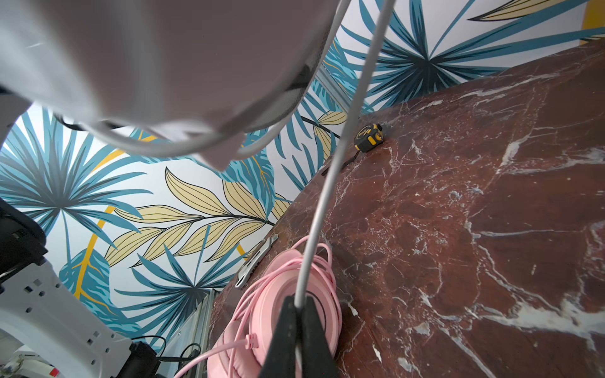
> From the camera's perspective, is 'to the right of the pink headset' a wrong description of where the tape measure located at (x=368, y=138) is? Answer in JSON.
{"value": "no"}
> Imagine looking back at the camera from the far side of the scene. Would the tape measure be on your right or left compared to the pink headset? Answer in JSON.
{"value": "left"}
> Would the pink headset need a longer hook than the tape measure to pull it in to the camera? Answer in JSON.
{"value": "no"}
